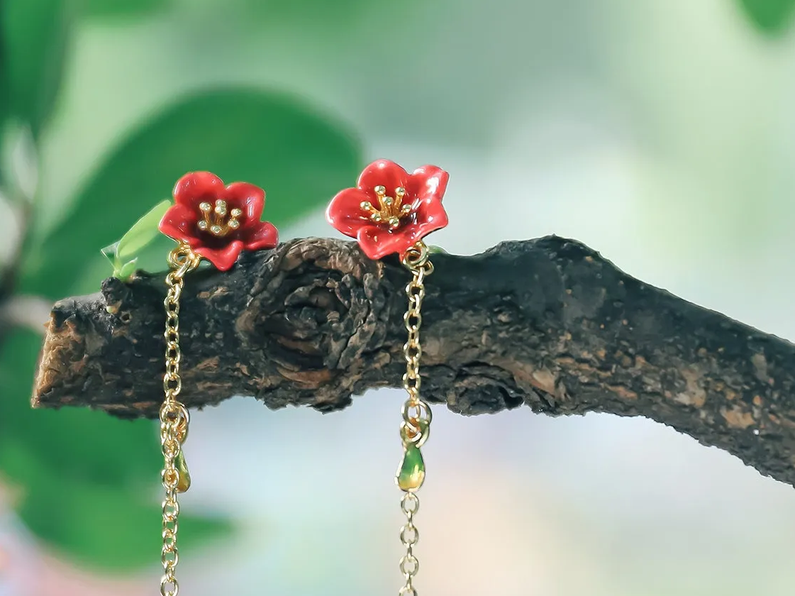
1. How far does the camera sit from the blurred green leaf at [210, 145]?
Around 21.3 cm.
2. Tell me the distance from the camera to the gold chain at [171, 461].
Around 15.4 cm.
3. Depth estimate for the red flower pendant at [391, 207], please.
Around 14.9 cm.
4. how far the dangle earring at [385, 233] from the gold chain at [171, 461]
Around 2.6 cm.
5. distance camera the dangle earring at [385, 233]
Around 14.7 cm.
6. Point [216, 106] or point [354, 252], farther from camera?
Point [216, 106].
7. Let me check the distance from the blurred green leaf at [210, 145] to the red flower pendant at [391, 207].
Around 6.9 cm.
